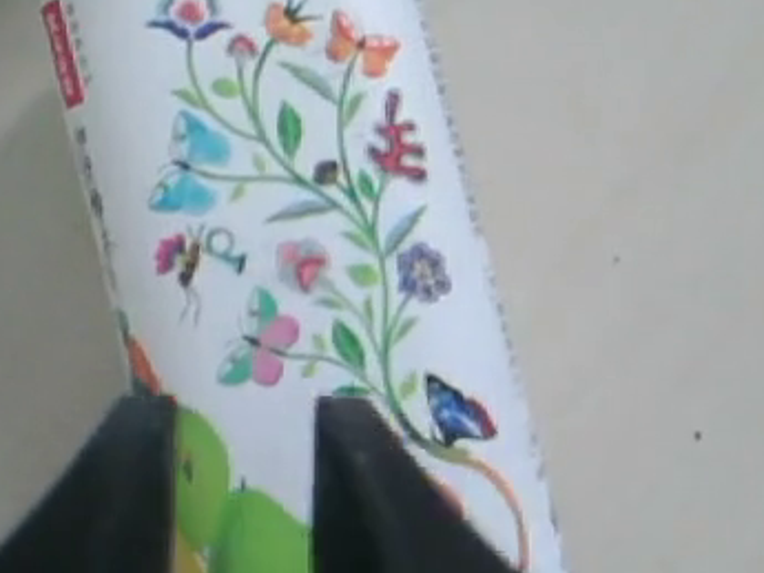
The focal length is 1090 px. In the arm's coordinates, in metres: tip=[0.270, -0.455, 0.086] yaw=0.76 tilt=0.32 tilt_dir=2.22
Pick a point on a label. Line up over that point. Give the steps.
Label: at (295, 248)
Spot straight below the gripper: (245, 394)
Error right in the image ≈ 0.007 m
Error up in the image ≈ 0.022 m
Image right, in the arm's axes = (cos(yaw), sin(yaw)) = (cos(0.76), sin(0.76)) = (0.725, 0.689)
Image up, in the arm's axes = (-sin(yaw), cos(yaw)) = (-0.689, 0.725)
Move = error right × image right + error up × image up = 0.007 × (0.725, 0.689) + 0.022 × (-0.689, 0.725) = (-0.010, 0.021) m
Target = tip + move = (0.270, -0.455) + (-0.010, 0.021) = (0.260, -0.434) m
Distance to move = √((-0.010)² + 0.021²) = 0.023 m
Already lined up (within 0.02 m)? 0.023 ≥ 0.02, so no
